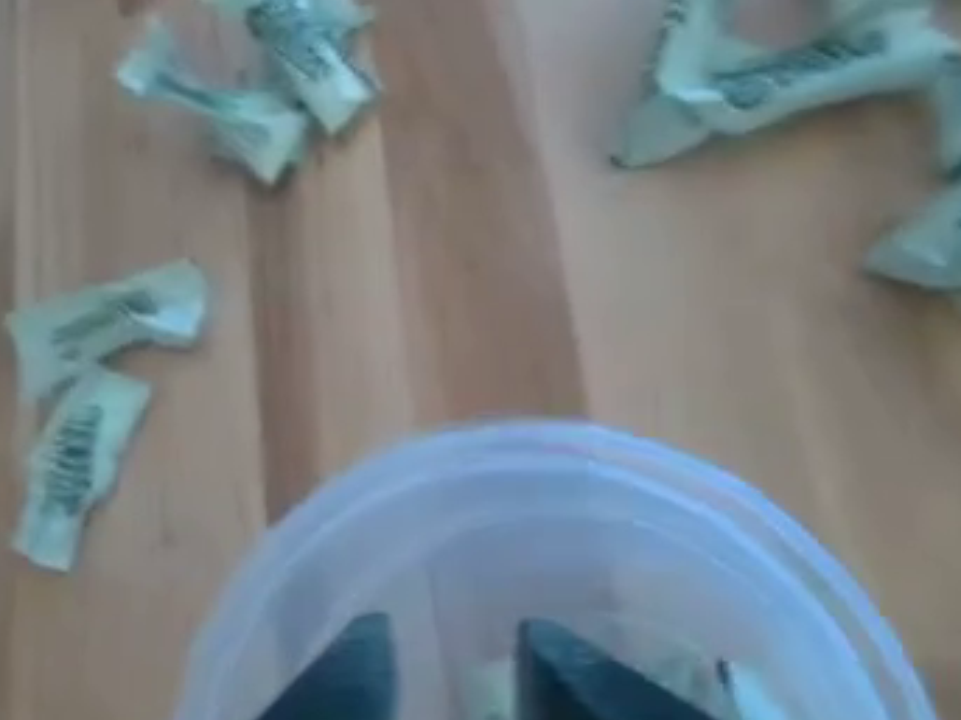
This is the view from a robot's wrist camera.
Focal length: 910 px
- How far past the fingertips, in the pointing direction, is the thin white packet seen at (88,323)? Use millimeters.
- 178 mm.
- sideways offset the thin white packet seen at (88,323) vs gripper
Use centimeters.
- Left 10.0 cm.
